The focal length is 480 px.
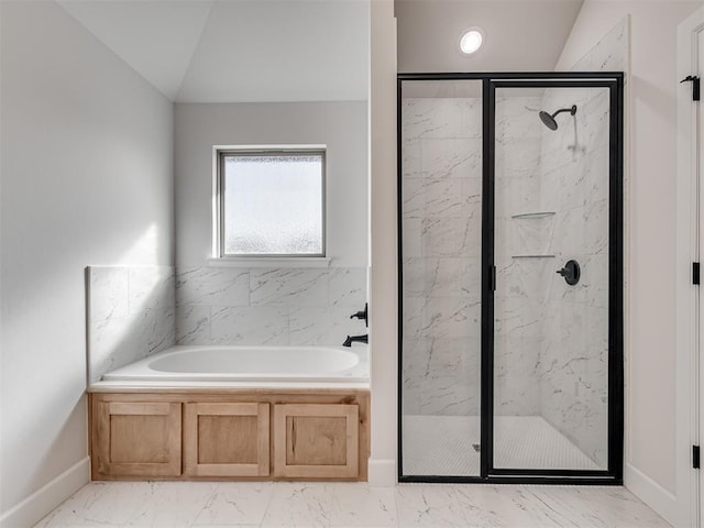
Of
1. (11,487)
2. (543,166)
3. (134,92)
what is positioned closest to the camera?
(11,487)

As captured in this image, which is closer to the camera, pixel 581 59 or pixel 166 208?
pixel 581 59

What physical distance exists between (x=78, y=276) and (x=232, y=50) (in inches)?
68.9

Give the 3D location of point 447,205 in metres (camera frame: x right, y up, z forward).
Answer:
(0.47, 0.29, 2.40)

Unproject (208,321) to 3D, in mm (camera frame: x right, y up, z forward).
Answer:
(-1032, -415, 3477)

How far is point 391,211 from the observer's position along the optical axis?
232 cm

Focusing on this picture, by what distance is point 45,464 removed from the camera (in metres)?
2.11

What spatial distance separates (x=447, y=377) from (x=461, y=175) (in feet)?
3.32

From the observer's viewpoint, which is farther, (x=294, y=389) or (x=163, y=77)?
(x=163, y=77)

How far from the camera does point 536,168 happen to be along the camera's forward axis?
2.33 meters

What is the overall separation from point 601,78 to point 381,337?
5.37ft

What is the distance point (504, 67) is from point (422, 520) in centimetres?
256

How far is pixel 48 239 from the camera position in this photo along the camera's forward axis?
2.15 metres

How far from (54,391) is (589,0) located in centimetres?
339

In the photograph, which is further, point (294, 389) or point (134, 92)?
point (134, 92)

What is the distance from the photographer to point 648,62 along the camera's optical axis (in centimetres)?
215

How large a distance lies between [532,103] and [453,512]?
1910mm

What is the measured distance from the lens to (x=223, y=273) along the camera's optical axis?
346 centimetres

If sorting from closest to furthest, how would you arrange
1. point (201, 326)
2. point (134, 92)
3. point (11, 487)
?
point (11, 487) → point (134, 92) → point (201, 326)

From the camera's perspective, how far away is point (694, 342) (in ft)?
6.09

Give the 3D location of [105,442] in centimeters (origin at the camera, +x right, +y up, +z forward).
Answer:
(-123, -89, 242)

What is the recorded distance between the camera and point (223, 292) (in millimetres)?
3467

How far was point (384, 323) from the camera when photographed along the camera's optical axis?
7.66ft
